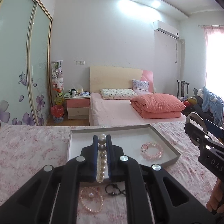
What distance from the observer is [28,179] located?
0.165 metres

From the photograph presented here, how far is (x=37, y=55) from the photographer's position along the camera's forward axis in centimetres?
120.8

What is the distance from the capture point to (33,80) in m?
1.204

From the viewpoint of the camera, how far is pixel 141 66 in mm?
2243

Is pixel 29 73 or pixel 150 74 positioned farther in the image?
pixel 150 74

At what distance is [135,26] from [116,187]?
2771 mm

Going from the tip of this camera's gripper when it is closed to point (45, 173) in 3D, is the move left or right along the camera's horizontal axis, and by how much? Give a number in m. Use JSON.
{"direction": "left", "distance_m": 0.032}

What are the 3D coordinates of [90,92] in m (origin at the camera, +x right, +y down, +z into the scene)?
(-0.437, -0.411, 2.122)

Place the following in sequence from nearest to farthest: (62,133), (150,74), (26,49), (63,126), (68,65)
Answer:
(62,133)
(63,126)
(26,49)
(68,65)
(150,74)

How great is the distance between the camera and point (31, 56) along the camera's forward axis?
1032 mm

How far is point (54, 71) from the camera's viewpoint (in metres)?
1.701

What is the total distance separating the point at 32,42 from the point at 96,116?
1.453 m

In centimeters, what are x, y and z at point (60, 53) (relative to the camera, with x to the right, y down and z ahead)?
(-103.0, -121.8, 174.4)

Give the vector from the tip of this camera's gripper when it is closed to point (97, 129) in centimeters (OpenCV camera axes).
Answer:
(-3.9, 2.8, 25.0)

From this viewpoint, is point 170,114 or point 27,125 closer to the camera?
point 27,125

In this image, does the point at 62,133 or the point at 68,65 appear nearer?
the point at 62,133

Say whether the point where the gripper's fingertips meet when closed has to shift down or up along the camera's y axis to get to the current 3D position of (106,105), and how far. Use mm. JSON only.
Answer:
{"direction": "up", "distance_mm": 140}

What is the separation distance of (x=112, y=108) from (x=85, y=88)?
0.978 meters

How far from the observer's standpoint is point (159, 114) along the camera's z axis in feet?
4.073

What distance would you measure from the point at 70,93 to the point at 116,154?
2114 millimetres

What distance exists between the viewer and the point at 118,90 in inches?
81.34

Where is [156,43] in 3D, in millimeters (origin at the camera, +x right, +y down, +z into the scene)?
(1160, -1692, 2095)

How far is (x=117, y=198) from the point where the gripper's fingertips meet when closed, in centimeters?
16.1

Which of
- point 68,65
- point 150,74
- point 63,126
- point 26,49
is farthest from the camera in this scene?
point 150,74

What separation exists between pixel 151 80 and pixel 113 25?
5.124 feet

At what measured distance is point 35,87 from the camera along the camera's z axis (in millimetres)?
1286

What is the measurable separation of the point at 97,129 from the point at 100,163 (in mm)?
270
